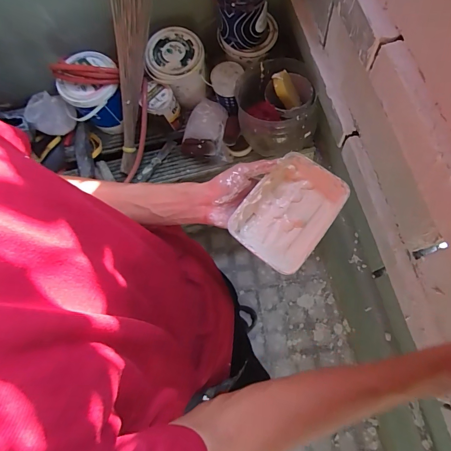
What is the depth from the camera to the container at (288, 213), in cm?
46.8
